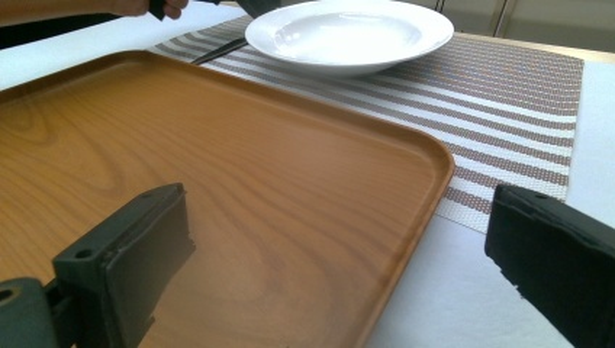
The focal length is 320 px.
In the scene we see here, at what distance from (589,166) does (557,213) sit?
0.605ft

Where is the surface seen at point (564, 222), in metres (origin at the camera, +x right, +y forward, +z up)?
(0.053, 0.064, -0.010)

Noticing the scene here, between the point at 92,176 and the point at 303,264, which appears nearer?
the point at 303,264

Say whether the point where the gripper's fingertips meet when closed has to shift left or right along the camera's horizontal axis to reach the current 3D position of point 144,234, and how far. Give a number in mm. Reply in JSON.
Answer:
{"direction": "left", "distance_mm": 45}

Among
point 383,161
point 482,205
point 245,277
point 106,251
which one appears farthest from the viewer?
point 383,161

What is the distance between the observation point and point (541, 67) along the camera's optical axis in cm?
31.2

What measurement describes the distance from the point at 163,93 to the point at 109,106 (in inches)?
1.86

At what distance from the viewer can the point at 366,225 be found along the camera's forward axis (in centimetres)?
16.9

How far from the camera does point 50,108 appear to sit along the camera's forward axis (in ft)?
0.935

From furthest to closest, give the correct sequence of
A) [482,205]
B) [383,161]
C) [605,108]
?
[605,108], [383,161], [482,205]

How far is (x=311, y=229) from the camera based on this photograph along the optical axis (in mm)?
169

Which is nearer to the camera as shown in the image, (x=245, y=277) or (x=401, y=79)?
(x=245, y=277)

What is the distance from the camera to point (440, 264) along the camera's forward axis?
153 mm

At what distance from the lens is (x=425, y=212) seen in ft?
0.554

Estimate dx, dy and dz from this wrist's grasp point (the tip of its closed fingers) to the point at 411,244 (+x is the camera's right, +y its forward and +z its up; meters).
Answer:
(0.040, 0.034, -0.026)

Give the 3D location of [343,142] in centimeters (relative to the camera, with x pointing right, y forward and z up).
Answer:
(2.6, 22.4, 2.2)

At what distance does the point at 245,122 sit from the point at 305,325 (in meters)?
0.166

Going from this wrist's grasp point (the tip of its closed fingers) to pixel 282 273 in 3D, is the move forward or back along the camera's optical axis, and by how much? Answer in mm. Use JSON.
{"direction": "forward", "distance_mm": 38}

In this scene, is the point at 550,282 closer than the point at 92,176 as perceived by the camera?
Yes

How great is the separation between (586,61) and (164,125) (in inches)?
16.21

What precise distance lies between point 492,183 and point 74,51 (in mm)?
495

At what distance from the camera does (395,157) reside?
0.210 m

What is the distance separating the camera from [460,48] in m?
0.356

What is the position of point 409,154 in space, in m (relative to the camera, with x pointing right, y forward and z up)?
(0.069, 0.211, 0.013)

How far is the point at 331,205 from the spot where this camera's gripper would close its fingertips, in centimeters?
7.0

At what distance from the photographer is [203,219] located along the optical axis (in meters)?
0.177

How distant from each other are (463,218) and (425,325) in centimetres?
6.8
